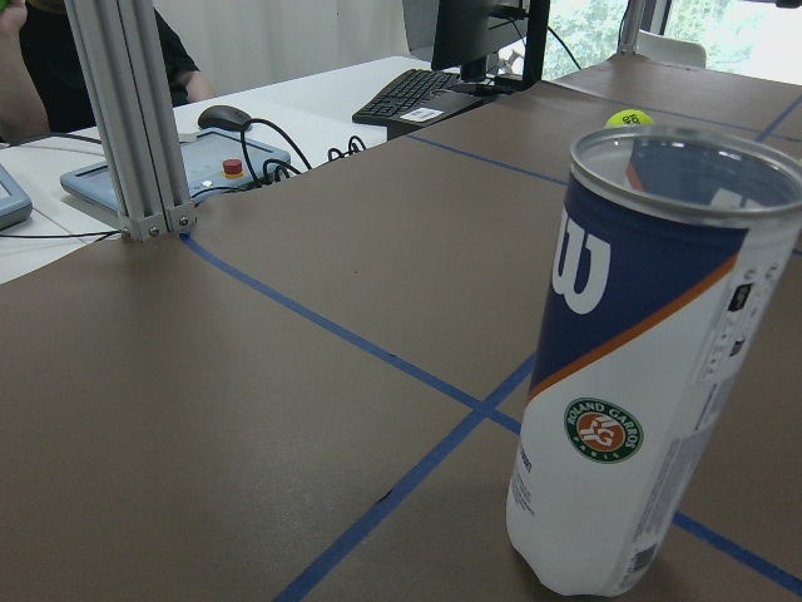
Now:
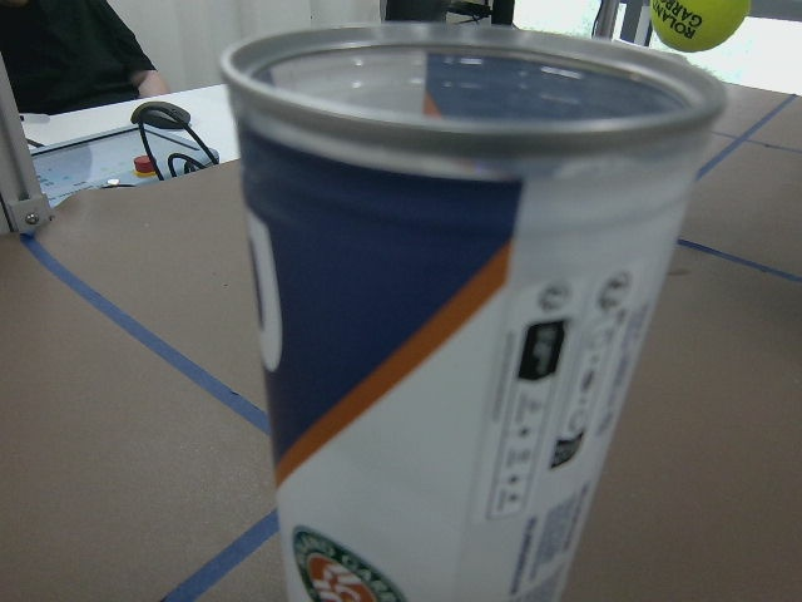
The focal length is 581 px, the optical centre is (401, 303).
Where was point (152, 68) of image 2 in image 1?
[195, 68]
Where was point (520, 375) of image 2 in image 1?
[729, 308]
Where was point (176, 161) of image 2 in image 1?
[269, 165]
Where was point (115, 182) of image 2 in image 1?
[209, 184]
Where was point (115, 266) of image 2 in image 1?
[262, 259]
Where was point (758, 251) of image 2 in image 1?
hidden
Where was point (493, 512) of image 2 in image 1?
[700, 378]
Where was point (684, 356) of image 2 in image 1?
hidden
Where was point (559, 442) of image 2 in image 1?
[736, 342]
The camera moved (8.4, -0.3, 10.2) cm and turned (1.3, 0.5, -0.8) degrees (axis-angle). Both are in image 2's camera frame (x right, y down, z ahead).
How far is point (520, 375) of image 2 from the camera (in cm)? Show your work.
Match in image 1: (729, 308)
Lens distortion: small
Without the rotation = (729, 308) rotated by (-1.3, -0.5, 0.8) degrees = (722, 326)
Disparity in x = 722 − 520 = 202 px
Pixels from centre = 722 − 401 = 321 px
Depth = (focal length × move right − pixels from centre × move ahead) ÷ disparity = (581 × 8.4 − 321 × 10.2) ÷ 202 = (4880.4 − 3274.2) ÷ 202 = 1606.2 ÷ 202 = 8.0 cm
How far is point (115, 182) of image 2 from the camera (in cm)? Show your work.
Match in image 1: (209, 184)
Lens distortion: small
Without the rotation = (209, 184) rotated by (-1.3, -0.5, 0.8) degrees = (206, 195)
Disparity in x = 206 − 115 = 91 px
Pixels from centre = 206 − 401 = -195 px
Depth = (focal length × move right − pixels from centre × move ahead) ÷ disparity = (581 × 8.4 − (-195) × 10.2) ÷ 91 = (4880.4 − (-1989)) ÷ 91 = 6869.4 ÷ 91 = 75.5 cm
